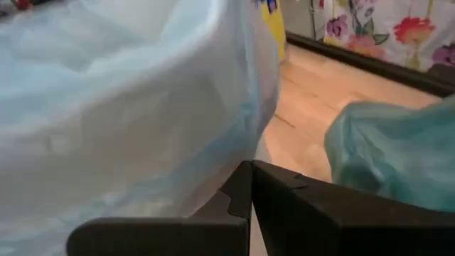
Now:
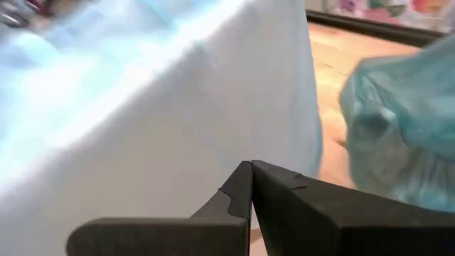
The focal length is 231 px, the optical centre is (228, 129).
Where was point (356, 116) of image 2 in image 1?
[343, 168]
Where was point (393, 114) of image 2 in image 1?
[385, 176]
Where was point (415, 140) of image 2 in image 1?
hidden
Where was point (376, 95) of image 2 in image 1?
[366, 151]
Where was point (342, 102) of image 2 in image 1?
[327, 143]
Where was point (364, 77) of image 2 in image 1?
[354, 128]
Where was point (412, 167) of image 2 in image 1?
hidden
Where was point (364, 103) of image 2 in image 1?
[352, 155]
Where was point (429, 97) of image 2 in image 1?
[426, 166]
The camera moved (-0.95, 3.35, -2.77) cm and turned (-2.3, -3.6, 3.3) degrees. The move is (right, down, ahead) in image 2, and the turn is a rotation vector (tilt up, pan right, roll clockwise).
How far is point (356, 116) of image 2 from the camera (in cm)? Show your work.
Match in image 1: (343, 168)
Lens distortion: small
With the camera's turn undone = (343, 168) rotated by (2.3, 3.6, -3.3) degrees = (363, 152)
Shift in y = 152 − 116 = 36 px
Pixels from centre = 152 − 129 = 23 px
Depth = (focal length × move down − pixels from centre × move ahead) ÷ shift = (231 × 3.35 − 23 × (-2.77)) ÷ 36 = (773.85 − (-63.71)) ÷ 36 = 837.56 ÷ 36 = 23.3 cm
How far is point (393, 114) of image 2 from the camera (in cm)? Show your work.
Match in image 1: (385, 176)
Lens distortion: small
With the camera's turn undone = (385, 176) rotated by (2.3, 3.6, -3.3) degrees = (408, 159)
Shift in y = 159 − 114 = 45 px
Pixels from centre = 159 − 129 = 30 px
Depth = (focal length × move down − pixels from centre × move ahead) ÷ shift = (231 × 3.35 − 30 × (-2.77)) ÷ 45 = (773.85 − (-83.1)) ÷ 45 = 856.95 ÷ 45 = 19.0 cm
